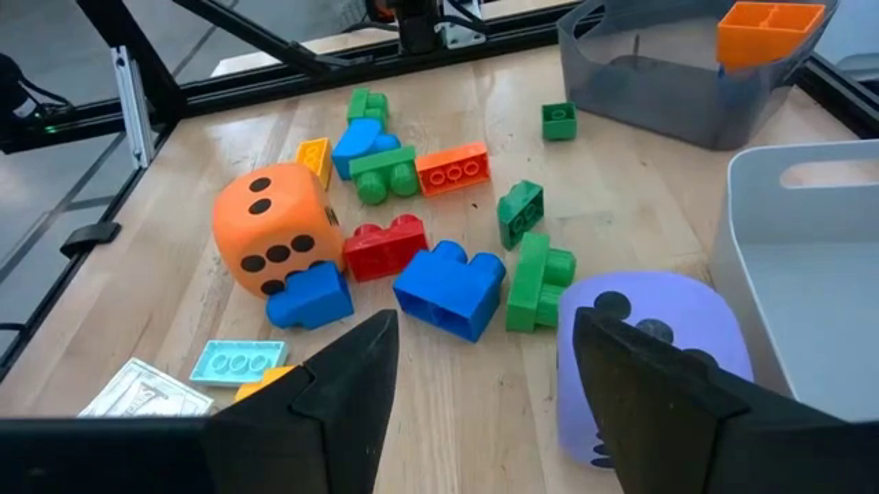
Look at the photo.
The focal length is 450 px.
> Suppose the orange block at <453, 169> is pushed on its left side, camera view. Does it slide toward the yellow block at <312, 153>?
no
> If a laser pointer held at the blue block at <447, 288> put its dot on the yellow block at <312, 153>, in which direction across the image was it shining, left or right?
left
> To crop the yellow block at <312, 153> out of the photo while keeping the blue block at <447, 288>, which edge should you trim from: top or bottom?
top
> Tapping the orange die at <276, 224> on its left edge sends it which way, away from the centre or toward the centre of the image?
toward the centre
> If the yellow block at <312, 153> and the blue block at <447, 288> were towed in a line straight toward the camera, would the blue block at <447, 288> be in front?
yes
> As a diptych made by cutting this image in two, which panel shows the orange die at <276, 224>, right or left?
left
